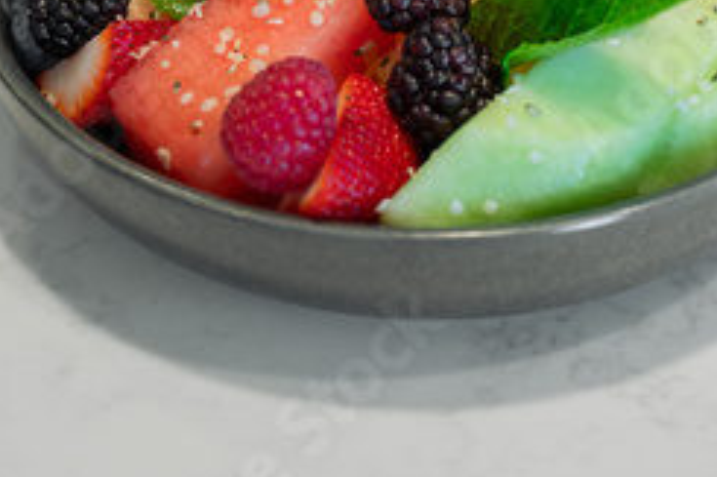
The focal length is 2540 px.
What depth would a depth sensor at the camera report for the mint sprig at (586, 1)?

533 millimeters

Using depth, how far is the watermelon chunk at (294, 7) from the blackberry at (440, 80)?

43 millimeters

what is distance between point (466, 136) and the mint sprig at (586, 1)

39 millimeters

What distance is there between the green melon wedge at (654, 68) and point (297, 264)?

87 millimeters

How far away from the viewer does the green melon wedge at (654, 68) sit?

539 millimeters

